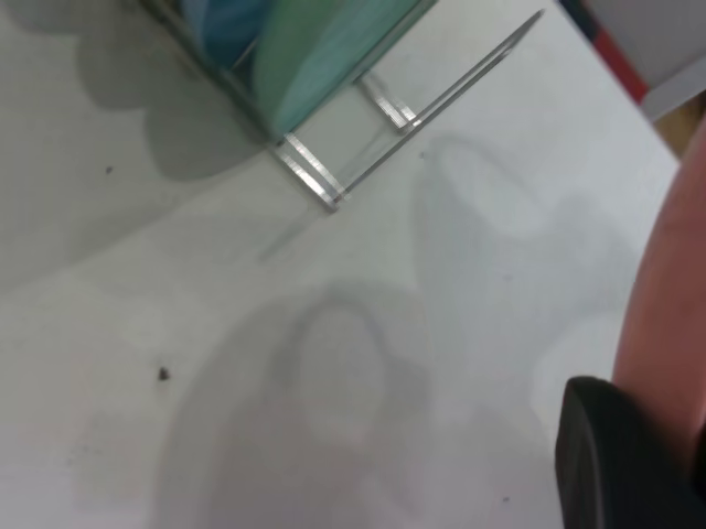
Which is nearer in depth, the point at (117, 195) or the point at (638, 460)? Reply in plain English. The point at (638, 460) sits closer.
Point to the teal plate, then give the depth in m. (321, 56), 0.246 m
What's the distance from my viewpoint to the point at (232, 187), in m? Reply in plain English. Maybe 0.288 m.
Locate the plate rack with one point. (314, 177)
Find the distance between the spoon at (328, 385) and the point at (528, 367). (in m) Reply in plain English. No spoon in view, so I can't say.
